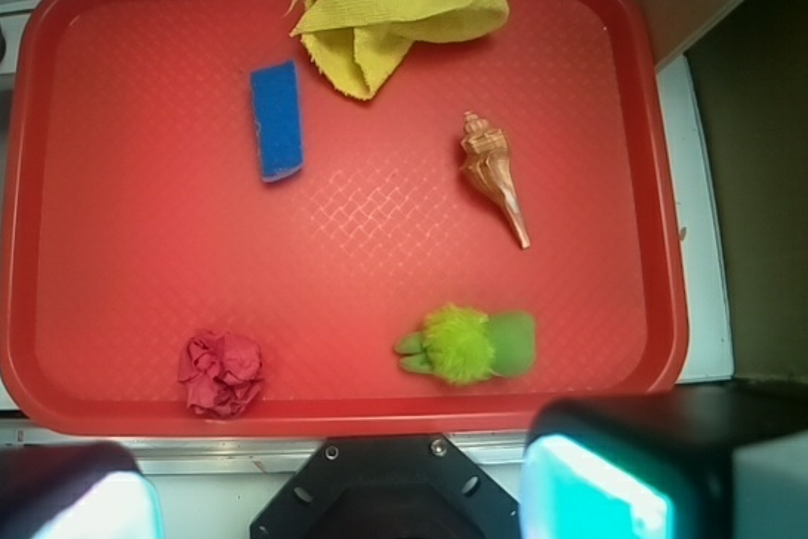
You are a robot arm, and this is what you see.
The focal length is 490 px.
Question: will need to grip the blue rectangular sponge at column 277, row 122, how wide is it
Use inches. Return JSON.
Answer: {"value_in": 1.1}

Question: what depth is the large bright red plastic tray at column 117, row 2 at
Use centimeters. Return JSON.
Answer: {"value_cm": 31.0}

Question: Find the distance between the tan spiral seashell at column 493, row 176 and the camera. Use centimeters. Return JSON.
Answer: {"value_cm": 27.8}

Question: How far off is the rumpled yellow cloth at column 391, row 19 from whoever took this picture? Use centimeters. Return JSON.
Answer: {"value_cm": 27.8}

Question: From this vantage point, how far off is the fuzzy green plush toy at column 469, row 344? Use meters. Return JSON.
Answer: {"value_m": 0.257}

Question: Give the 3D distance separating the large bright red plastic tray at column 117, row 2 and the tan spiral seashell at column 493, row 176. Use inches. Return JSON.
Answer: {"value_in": 10.6}

